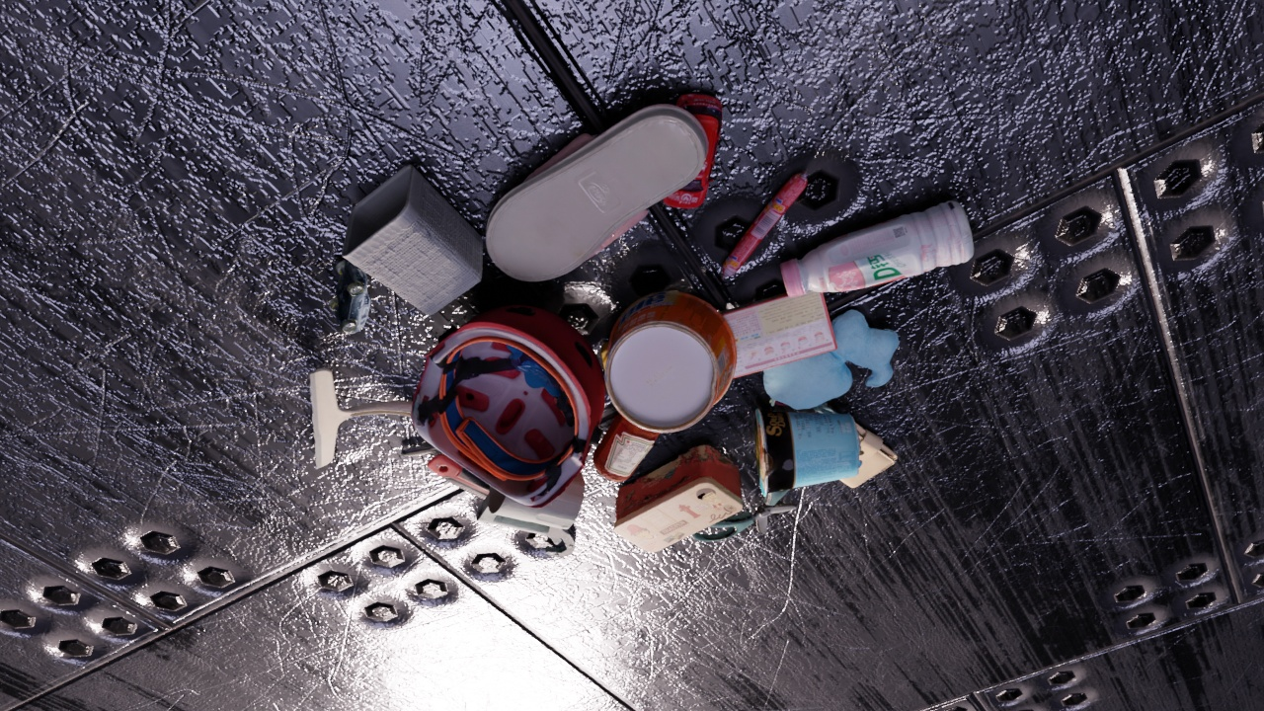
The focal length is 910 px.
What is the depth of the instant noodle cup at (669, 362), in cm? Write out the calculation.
Opposite edges: (669, 290), (669, 433)
Physical span ≈ 15.6 cm
Span in pixels = 433 - 290 = 143 px
Distance = focal length × physical span / span in pixels = 910 × 15.6 / 143 = 99.3 cm
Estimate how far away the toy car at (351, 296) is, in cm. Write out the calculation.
Opposite edges: (352, 264), (347, 335)
Physical span ≈ 7.7 cm
Span in pixels = √((352 - 347)² + (335 - 264)²) = 71 px
Distance = focal length × physical span / span in pixels = 910 × 7.7 / 71 = 98.7 cm
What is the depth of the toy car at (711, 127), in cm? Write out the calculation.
Opposite edges: (701, 93), (687, 208)
Physical span ≈ 11.5 cm
Span in pixels = √((701 - 687)² + (208 - 93)²) = 116 px
Distance = focal length × physical span / span in pixels = 910 × 11.5 / 116 = 90.2 cm
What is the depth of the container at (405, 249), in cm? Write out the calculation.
Opposite edges: (364, 196), (459, 296)
Physical span ≈ 14.0 cm
Span in pixels = √((459 - 364)² + (296 - 196)²) = 138 px
Distance = focal length × physical span / span in pixels = 910 × 14.0 / 138 = 92.3 cm
